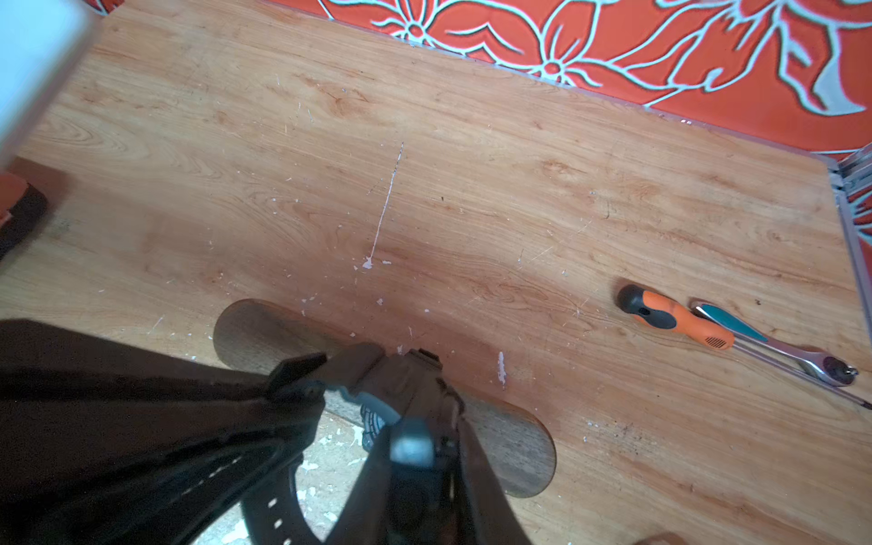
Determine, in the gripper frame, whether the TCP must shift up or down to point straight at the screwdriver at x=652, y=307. down
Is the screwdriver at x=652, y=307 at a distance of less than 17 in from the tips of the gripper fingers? yes
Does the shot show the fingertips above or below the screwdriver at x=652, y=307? below
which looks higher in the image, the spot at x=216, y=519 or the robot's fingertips the robot's fingertips
